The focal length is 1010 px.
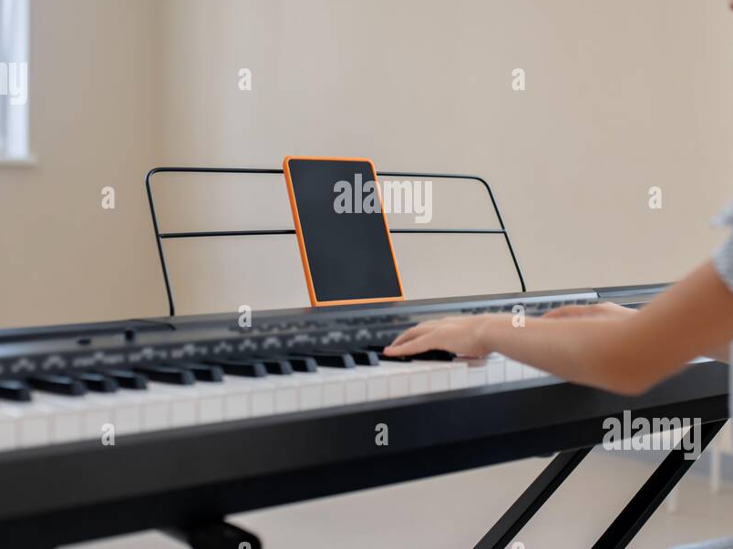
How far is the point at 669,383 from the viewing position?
1.29 meters

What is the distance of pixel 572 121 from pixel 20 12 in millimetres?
3058

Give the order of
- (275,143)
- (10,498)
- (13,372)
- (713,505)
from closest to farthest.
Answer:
1. (10,498)
2. (13,372)
3. (713,505)
4. (275,143)

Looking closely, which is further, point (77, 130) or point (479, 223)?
point (77, 130)

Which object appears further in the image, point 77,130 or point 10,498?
point 77,130

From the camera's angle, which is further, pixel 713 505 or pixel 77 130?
pixel 77 130

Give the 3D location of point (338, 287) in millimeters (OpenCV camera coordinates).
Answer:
(-43, 19, 1558)

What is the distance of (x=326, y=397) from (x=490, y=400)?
191 millimetres

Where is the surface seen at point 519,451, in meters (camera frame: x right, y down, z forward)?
(0.17, 0.20, 1.13)

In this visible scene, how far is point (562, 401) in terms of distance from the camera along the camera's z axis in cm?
115

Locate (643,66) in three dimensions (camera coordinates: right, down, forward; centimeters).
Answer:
(92, -69, 331)

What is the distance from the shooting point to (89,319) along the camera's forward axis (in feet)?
18.0

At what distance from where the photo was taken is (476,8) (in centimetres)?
377

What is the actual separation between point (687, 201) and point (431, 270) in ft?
3.66

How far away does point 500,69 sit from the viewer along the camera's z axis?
3.70 m

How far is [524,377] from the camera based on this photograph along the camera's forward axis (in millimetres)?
1142

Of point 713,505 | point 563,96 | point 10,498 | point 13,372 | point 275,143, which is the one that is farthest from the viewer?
point 275,143

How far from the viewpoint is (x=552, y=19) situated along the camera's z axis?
353 centimetres

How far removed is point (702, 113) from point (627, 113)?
25 cm

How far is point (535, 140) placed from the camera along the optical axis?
3604 millimetres

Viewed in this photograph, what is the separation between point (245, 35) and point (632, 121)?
228 cm

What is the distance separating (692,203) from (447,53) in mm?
1167

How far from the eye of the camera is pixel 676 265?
324 cm
